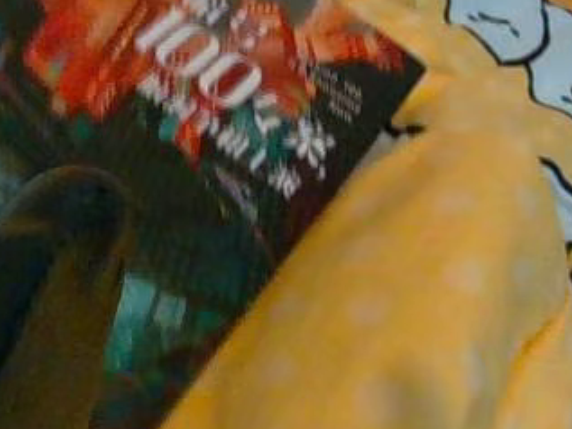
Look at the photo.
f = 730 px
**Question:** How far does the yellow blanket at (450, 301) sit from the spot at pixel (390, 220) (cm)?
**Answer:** approximately 3.4 centimeters

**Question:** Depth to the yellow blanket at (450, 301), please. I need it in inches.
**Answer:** approximately 8.2 inches

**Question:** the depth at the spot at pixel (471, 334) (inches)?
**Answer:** approximately 8.1 inches

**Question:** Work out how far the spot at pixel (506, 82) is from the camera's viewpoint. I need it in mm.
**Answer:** approximately 441 millimeters

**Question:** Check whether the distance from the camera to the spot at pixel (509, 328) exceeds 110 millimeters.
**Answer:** yes

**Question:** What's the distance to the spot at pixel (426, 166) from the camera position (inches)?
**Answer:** approximately 9.6 inches

